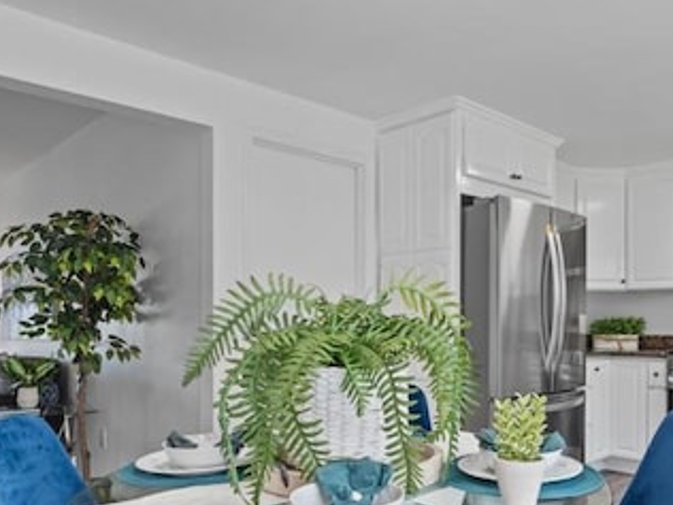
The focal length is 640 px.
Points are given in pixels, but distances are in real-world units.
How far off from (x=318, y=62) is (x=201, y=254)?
3.52 feet

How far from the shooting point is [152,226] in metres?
3.86

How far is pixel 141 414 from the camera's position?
381 centimetres

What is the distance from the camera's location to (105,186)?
4.46 m

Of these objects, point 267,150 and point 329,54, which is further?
point 267,150

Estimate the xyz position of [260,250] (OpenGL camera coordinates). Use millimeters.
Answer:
(-369, -2, -3389)

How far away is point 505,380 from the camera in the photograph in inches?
128

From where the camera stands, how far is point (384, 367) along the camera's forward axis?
3.59ft

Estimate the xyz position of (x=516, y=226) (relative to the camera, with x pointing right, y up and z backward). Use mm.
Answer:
(965, 132, -3364)

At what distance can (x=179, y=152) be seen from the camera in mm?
3581

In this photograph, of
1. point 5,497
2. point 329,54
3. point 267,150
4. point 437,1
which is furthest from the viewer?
point 267,150

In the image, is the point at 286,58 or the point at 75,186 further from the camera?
the point at 75,186

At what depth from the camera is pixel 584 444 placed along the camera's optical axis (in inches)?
151

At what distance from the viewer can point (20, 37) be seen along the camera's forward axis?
2735mm

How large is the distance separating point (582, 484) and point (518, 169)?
8.88 feet

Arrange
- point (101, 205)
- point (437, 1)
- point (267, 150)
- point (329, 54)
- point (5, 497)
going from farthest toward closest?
1. point (101, 205)
2. point (267, 150)
3. point (329, 54)
4. point (437, 1)
5. point (5, 497)

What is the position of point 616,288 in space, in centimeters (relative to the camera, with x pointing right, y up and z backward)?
(210, -27, -458)

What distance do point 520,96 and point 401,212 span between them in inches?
34.6

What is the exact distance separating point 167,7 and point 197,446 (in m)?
1.77

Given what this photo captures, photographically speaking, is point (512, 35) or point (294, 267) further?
point (294, 267)

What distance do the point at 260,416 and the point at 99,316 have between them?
3.03 metres

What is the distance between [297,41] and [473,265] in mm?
1392

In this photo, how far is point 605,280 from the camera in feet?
15.1
